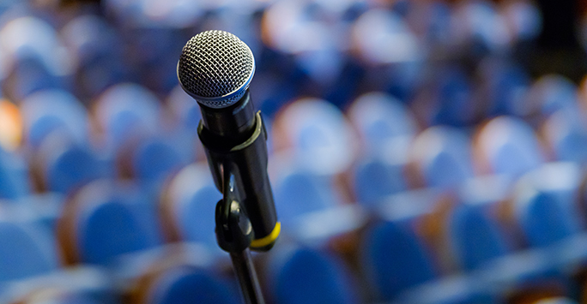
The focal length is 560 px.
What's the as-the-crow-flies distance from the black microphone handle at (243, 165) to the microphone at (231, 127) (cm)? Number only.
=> 3.0
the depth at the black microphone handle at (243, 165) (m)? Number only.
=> 0.387
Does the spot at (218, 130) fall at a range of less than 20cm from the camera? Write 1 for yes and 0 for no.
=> 0
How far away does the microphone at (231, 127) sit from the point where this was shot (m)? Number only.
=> 0.374
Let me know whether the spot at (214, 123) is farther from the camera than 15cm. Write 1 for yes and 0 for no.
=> 1
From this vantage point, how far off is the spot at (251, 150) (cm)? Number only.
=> 38.4
